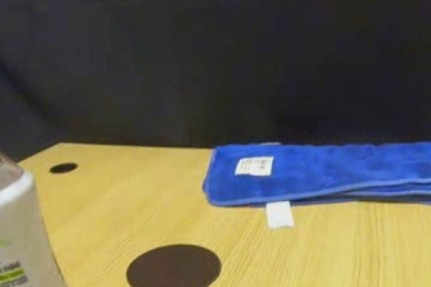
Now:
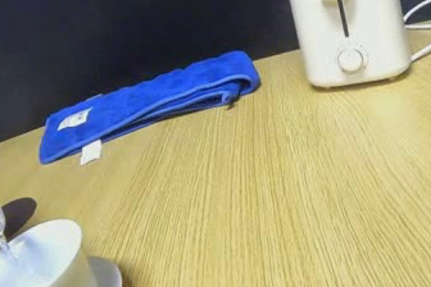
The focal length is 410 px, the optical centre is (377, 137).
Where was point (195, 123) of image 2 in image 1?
[405, 218]
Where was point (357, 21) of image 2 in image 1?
out of view
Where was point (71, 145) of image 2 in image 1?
[253, 197]
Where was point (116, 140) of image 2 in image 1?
[309, 208]
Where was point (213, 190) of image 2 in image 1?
out of view
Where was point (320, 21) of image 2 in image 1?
out of view
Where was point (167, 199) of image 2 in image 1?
out of view
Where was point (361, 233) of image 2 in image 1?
out of view
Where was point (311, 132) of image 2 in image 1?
out of view
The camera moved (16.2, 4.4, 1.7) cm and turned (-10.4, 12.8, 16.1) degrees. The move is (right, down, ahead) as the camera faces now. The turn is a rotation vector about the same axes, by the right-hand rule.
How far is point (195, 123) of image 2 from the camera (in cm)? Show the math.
In image 1: (405, 218)
Lens distortion: too large to triangulate
Depth ≈ 45.3 cm
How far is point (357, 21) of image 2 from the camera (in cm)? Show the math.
In image 1: out of view, so can't triangulate
Depth ≈ 43.7 cm
